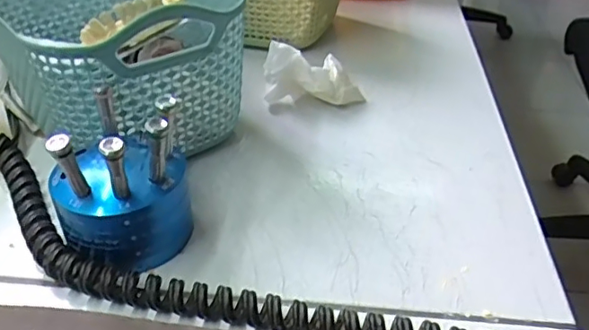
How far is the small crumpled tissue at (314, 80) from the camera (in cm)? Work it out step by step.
Edges: (263, 97), (364, 98)
Actual size ~ 6.5 cm
Size in pixels = sqrt((364 - 263)**2 + (98 - 97)**2) = 101 px
Focal length ~ 570 px
Distance from the camera = focal length * actual size / size in pixels = 570 * 6.5 / 101 = 36.7 cm
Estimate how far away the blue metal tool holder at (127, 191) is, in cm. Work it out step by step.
Edges: (109, 86), (109, 264)
Actual size ~ 8.1 cm
Size in pixels = 264 - 86 = 178 px
Distance from the camera = focal length * actual size / size in pixels = 570 * 8.1 / 178 = 25.9 cm
